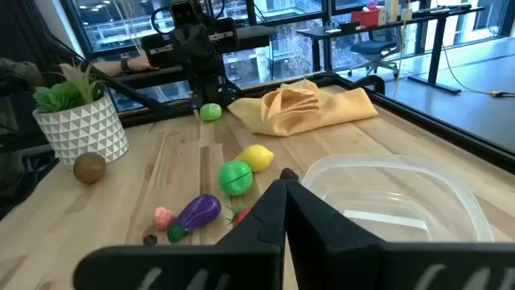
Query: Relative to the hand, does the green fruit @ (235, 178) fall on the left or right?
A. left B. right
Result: A
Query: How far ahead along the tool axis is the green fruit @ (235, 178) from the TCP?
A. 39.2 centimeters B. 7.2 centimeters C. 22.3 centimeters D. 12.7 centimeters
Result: C
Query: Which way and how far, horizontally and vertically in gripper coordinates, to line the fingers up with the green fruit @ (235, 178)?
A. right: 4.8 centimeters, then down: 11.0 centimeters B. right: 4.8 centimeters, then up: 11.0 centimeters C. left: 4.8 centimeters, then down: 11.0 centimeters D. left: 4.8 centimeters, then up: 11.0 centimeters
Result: C
